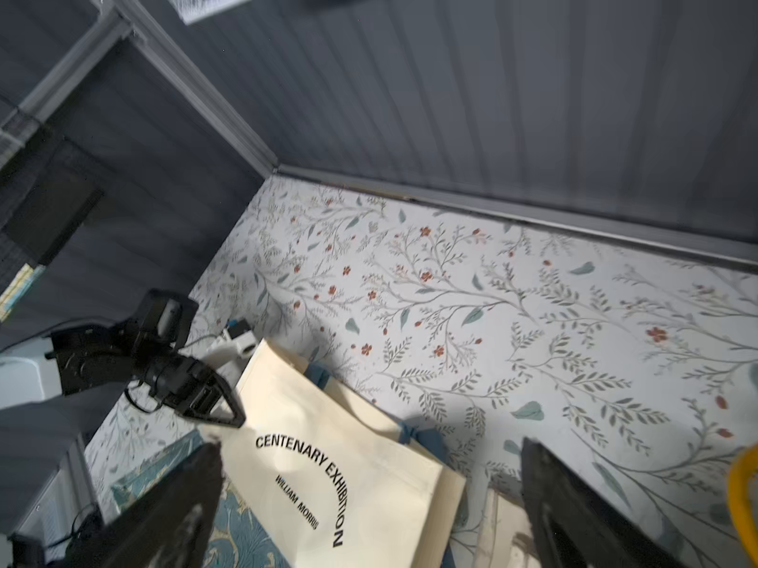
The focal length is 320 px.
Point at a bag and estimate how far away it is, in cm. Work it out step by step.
Location: (336, 490)
Opposite edges: (273, 542), (359, 421)
Span in pixels = √((359 - 273)² + (542 - 421)²) = 148 px
Real span ≈ 15.6 cm
Depth = focal length · real span / span in pixels = 320 · 15.6 / 148 = 33.7 cm
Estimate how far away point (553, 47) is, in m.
0.28
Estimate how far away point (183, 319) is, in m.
0.46
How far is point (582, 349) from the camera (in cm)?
34.0
